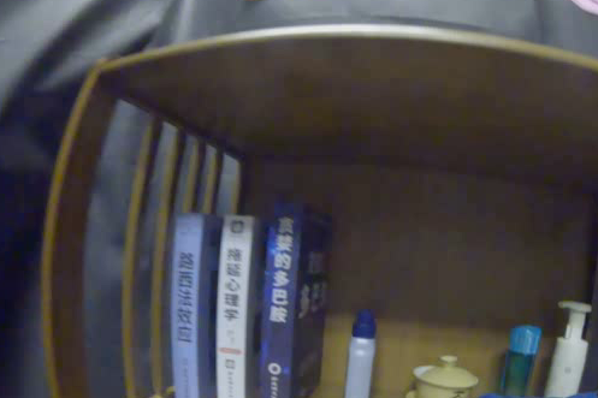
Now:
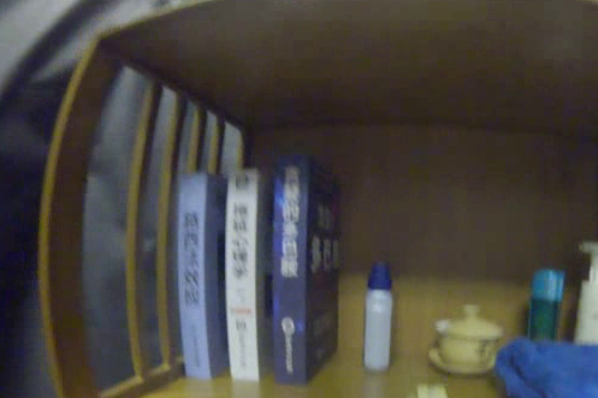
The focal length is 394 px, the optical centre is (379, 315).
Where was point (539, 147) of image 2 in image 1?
[531, 197]
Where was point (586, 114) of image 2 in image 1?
[582, 170]
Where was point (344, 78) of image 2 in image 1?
[345, 126]
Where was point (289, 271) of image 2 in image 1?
[278, 317]
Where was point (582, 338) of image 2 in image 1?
[553, 391]
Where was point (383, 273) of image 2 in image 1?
[367, 322]
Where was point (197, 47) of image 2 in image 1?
[198, 89]
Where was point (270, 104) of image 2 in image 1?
[269, 140]
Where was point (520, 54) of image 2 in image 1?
[521, 116]
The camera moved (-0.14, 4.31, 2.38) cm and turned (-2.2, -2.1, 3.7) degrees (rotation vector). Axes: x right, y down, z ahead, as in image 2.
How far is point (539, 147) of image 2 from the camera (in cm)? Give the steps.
In image 1: (531, 197)
Lens distortion: too large to triangulate
Estimated depth ≈ 47.9 cm
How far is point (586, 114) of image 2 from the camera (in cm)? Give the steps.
In image 1: (582, 170)
Lens distortion: too large to triangulate
Estimated depth ≈ 37.0 cm
